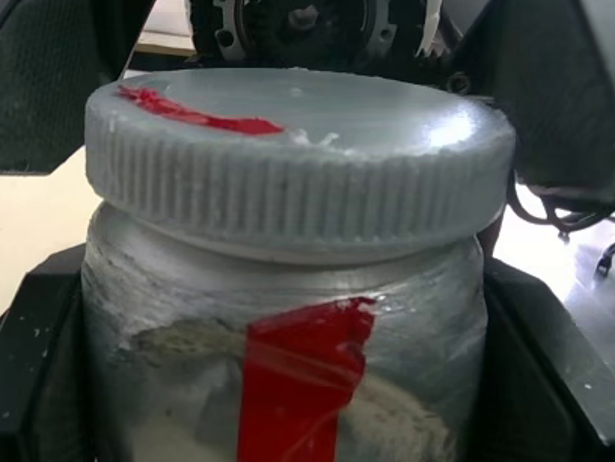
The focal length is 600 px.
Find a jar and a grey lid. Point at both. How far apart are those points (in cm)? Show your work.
Jar: at (288, 319), depth: about 6.0 cm
Grey lid: at (379, 165), depth: about 5.6 cm
Difference across the image: about 1.7 cm
Depth difference = 6.0 - 5.6 = 0.4 cm
Distance = sqrt(difference across the image^2 + depth difference^2) = sqrt(1.7^2 + 0.4^2) = 1.7 cm
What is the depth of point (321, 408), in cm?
6.2
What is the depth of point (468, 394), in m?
0.070
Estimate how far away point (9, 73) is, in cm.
7.9
